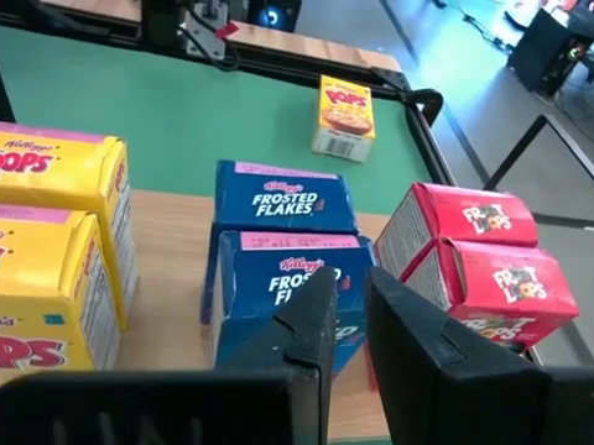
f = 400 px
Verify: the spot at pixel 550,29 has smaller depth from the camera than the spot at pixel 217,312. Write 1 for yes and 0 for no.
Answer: 0
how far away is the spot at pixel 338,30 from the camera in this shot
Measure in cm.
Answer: about 270 cm
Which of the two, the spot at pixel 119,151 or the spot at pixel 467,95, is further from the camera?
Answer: the spot at pixel 467,95
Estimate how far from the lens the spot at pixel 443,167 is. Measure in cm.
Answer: about 52 cm
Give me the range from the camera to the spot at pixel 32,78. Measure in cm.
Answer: about 45 cm
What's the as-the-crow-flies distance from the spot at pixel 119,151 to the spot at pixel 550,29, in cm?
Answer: about 340 cm
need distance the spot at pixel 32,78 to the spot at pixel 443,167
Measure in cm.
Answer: about 49 cm
